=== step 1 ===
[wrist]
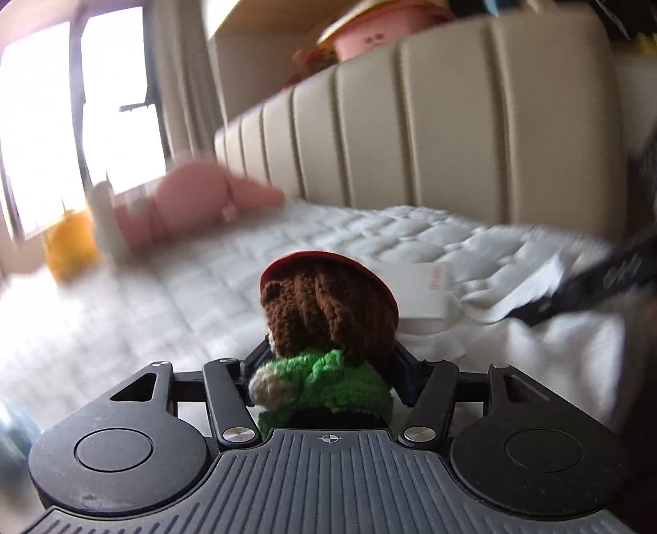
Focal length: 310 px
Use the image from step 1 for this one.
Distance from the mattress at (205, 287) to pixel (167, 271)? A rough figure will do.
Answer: About 160mm, straight-line.
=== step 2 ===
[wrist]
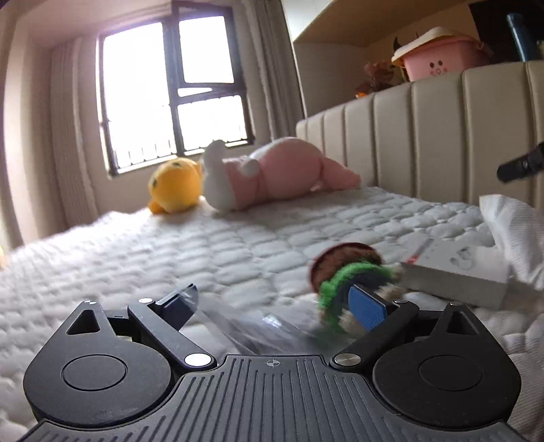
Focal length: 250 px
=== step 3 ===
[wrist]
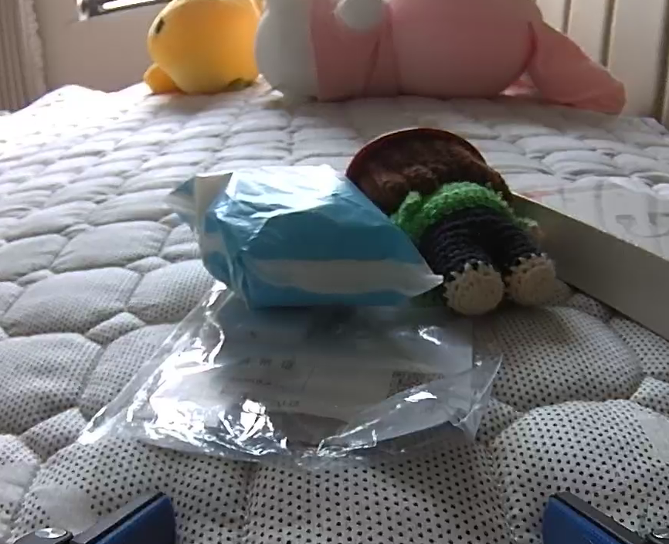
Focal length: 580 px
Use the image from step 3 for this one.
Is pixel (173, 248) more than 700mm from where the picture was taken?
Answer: No
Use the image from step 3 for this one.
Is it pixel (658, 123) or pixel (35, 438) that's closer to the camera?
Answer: The nearer one is pixel (35, 438).
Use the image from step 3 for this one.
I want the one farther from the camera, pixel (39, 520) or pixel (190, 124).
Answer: My answer is pixel (190, 124).
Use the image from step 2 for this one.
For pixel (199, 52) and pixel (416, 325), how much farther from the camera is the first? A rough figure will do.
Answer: About 1742mm further away.
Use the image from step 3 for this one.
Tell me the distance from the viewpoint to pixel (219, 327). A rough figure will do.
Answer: Maybe 219mm.
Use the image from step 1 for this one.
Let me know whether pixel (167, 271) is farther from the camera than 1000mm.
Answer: No
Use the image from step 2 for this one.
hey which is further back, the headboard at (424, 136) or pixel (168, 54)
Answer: Pixel (168, 54) is the farther one.
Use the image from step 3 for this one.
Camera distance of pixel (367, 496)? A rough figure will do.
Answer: Around 143mm.
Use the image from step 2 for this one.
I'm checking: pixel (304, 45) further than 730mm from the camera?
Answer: Yes
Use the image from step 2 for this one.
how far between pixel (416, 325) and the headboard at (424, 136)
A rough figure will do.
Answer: Roughly 655mm in a straight line.
